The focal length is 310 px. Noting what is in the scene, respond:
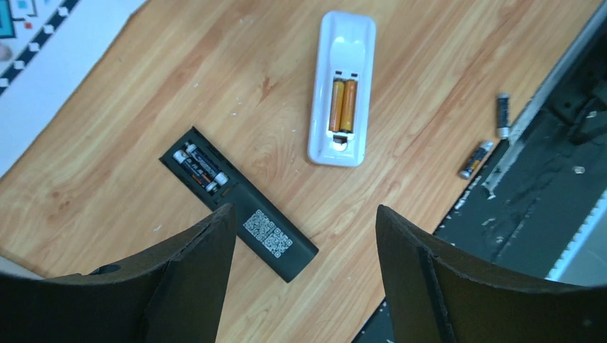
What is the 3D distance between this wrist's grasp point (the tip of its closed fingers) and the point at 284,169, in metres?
0.13

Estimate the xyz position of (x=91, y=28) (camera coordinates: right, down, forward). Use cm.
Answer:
(-17.9, -12.1, 25.2)

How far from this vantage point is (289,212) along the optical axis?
27.4 cm

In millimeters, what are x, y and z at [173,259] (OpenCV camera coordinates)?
(-36, 23, 82)

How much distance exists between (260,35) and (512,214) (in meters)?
0.29

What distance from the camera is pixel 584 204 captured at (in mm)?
303

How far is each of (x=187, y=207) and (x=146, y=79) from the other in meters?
0.11

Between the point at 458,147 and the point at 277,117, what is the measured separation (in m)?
0.17

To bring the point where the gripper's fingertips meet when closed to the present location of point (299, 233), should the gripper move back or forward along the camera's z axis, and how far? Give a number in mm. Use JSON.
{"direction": "forward", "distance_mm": 115}

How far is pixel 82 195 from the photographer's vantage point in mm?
253

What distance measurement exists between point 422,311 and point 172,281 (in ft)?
0.23

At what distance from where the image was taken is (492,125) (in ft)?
0.98

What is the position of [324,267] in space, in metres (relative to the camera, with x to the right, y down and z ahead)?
(0.014, 0.084, 0.278)

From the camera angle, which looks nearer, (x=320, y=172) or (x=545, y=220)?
(x=320, y=172)

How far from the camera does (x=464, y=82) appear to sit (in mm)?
296

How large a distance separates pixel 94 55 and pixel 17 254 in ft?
0.57

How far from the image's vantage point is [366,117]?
268mm

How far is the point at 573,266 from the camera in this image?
303 mm

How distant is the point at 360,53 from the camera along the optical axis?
264 mm

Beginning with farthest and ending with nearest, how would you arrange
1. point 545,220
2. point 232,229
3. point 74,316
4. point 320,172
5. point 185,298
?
point 545,220 → point 320,172 → point 232,229 → point 185,298 → point 74,316

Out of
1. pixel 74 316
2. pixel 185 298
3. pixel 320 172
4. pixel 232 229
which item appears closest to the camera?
pixel 74 316

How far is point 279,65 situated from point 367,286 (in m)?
0.21

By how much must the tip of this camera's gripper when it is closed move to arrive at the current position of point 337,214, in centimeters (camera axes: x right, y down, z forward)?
(2.7, 1.8, 13.0)

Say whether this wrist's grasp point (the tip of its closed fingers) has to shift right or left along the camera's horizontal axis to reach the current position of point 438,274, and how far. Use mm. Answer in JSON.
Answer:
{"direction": "right", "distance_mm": 35}

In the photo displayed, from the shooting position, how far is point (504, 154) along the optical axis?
0.30 meters

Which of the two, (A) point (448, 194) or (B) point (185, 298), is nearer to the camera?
(B) point (185, 298)

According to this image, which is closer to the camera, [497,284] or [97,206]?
[497,284]
